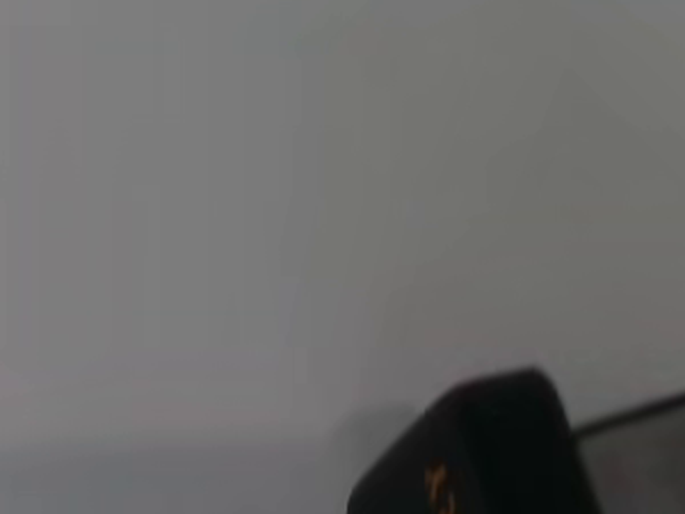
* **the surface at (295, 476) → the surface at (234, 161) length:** 13.2 cm
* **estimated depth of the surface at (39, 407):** 53.7 cm
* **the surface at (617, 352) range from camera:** 54.2 cm
